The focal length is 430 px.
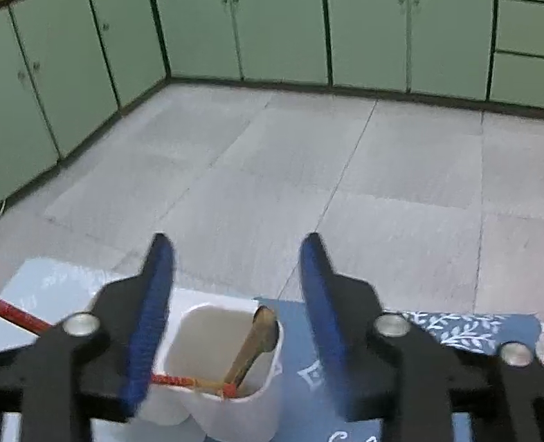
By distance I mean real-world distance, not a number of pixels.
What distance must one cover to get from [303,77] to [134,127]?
2.757 ft

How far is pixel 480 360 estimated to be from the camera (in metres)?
0.078

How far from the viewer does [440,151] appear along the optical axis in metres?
1.492

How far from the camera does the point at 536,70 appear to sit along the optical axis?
1435 millimetres

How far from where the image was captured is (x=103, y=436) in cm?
33.7

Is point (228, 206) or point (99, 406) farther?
point (228, 206)

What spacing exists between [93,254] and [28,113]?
65.7 cm

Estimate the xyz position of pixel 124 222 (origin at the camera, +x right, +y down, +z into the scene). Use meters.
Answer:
(-0.492, 0.015, 1.376)

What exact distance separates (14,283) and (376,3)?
1636 millimetres

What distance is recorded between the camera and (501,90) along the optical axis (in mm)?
1565

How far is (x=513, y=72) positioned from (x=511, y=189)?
22.77 inches

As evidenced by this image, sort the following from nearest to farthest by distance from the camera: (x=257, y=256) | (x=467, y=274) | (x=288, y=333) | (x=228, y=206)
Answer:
(x=288, y=333), (x=467, y=274), (x=257, y=256), (x=228, y=206)

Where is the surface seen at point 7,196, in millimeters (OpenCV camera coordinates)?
(-1040, -59, 1446)

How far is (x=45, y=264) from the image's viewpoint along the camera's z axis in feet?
1.666

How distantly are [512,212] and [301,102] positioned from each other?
108.8 cm

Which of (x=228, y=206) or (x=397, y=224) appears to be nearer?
(x=397, y=224)

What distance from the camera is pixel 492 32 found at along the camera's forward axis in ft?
4.666

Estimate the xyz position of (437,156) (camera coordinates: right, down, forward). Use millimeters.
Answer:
(611, -217, 1471)

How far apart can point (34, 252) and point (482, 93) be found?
1.855 meters

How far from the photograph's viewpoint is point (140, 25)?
1.901 m

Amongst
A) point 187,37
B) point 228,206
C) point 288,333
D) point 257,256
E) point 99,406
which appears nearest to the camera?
point 99,406

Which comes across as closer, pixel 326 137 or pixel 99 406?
pixel 99 406

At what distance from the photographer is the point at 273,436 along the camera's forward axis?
1.100 ft
